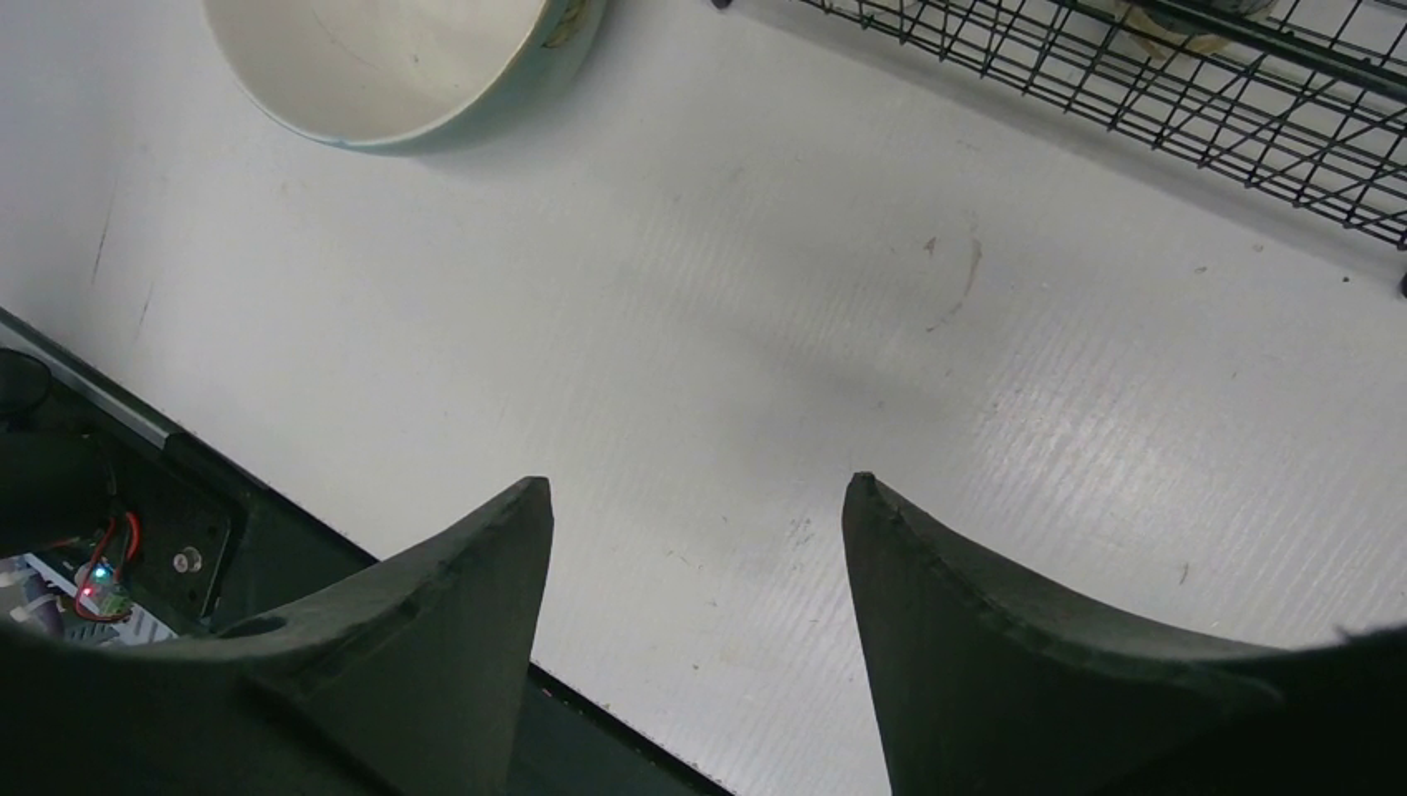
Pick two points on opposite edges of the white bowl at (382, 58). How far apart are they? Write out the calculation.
Actual span ≈ 11.9 cm
Edges: (236, 76), (569, 76)
Span in the image = 569 - 236 = 333 px
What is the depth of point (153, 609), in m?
0.39
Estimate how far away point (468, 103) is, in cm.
22.5
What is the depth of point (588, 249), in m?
0.30
